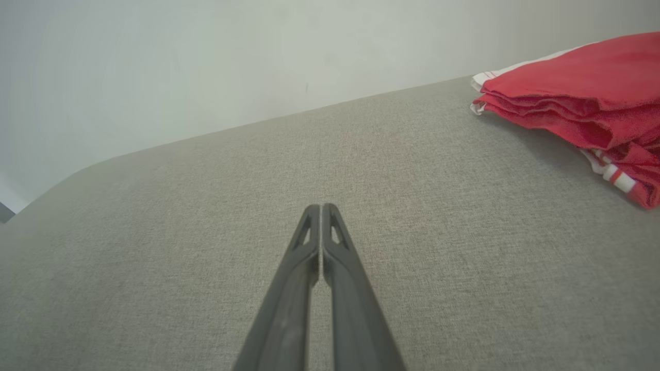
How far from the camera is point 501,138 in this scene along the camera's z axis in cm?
23.4

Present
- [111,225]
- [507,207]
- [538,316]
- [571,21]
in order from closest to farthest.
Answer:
[538,316], [507,207], [111,225], [571,21]

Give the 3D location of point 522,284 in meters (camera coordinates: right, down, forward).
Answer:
(0.110, 0.047, 0.142)

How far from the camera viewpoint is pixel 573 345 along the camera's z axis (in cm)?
11.8

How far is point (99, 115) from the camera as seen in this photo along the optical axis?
65.6 centimetres

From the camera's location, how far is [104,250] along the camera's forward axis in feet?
0.819

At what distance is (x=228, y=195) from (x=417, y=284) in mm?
206

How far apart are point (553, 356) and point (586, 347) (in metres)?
0.018

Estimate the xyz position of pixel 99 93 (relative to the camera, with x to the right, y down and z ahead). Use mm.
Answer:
(-604, -288, 619)

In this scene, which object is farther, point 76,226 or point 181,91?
point 181,91

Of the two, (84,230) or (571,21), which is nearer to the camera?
(84,230)

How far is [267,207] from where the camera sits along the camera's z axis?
0.779 ft

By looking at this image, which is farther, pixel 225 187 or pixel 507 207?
pixel 225 187

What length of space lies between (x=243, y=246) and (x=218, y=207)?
0.068 metres

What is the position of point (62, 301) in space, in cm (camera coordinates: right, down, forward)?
(-25.0, 9.0, 21.7)

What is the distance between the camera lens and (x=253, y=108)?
0.627 metres

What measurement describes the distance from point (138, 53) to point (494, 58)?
79.8 centimetres

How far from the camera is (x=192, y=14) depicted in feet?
1.663

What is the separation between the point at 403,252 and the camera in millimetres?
173

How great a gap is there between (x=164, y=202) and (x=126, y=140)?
603mm

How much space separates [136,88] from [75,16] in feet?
0.599

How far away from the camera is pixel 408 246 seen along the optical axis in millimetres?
176

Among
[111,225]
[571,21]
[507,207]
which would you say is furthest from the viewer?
[571,21]
